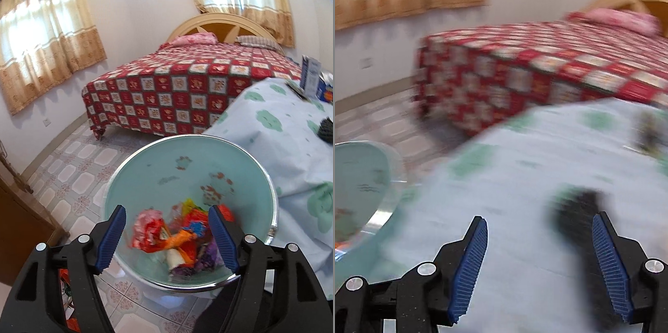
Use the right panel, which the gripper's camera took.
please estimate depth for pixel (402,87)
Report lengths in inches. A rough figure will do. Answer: 85 inches
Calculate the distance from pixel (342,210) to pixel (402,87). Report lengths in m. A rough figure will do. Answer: 2.04 metres
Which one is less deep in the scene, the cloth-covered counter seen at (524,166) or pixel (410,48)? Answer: The cloth-covered counter seen at (524,166)
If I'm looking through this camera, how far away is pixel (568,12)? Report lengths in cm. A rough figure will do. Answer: 254 centimetres
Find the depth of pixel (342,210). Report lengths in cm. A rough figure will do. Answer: 39 centimetres
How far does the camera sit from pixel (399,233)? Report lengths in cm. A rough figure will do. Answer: 21 centimetres
